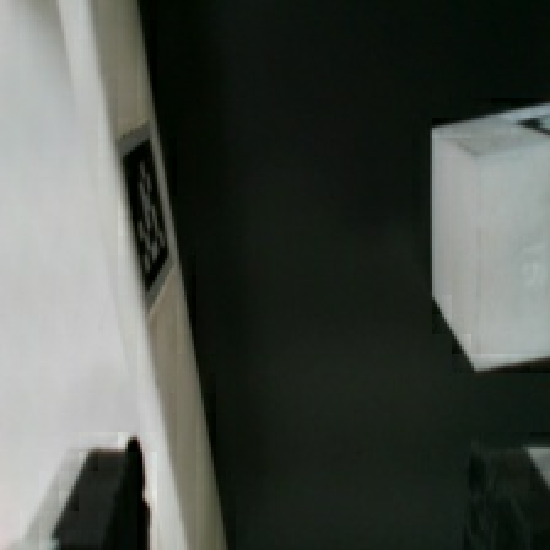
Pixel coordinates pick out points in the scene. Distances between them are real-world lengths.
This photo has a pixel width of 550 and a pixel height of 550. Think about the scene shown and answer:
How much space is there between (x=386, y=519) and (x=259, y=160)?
84mm

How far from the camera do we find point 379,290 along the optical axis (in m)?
0.123

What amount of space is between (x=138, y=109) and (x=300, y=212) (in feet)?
0.165

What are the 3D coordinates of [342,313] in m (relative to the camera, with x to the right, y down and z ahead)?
(0.020, 0.008, 0.125)

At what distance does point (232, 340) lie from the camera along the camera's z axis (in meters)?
0.127

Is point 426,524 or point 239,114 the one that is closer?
point 239,114

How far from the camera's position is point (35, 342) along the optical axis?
12.7 cm

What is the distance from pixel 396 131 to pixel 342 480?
6.9 centimetres

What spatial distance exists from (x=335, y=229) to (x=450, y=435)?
0.189 ft

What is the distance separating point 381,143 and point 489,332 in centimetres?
4.2

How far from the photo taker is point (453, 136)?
110 millimetres

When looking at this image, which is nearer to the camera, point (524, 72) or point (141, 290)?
point (141, 290)

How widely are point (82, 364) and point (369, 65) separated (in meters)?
0.105

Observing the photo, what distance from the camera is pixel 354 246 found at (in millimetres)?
121

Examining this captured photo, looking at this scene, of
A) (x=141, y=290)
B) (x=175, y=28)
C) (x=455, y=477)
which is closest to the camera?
(x=141, y=290)

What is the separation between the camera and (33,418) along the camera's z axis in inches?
5.19

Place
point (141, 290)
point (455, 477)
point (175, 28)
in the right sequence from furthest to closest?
1. point (455, 477)
2. point (175, 28)
3. point (141, 290)

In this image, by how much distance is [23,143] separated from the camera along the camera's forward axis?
0.116m

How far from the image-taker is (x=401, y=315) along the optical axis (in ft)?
0.409

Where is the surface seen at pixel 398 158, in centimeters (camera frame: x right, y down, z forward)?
(3.6, -1.9, 11.6)

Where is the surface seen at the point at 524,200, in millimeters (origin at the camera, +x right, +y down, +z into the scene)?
(56, -9, 89)

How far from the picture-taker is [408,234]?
4.72 inches
